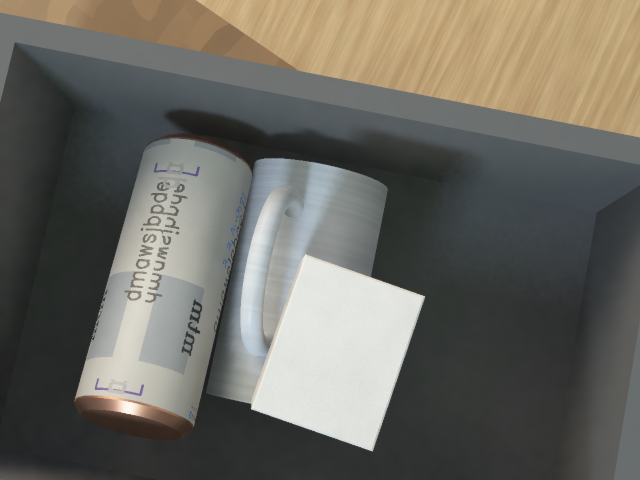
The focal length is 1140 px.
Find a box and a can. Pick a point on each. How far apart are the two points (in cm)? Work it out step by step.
Box: at (337, 352), depth ≈ 44.6 cm
Can: at (165, 289), depth ≈ 49.5 cm
Offset in the image plane ≈ 7.7 cm
Depth offset = 49.5 − 44.6 = 4.9 cm
Distance = √(offset in the image plane² + depth offset²) = √(7.7² + 4.9²) = 9.1 cm
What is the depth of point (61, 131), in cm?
57.9
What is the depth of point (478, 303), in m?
0.582
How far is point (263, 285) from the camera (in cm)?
48.5
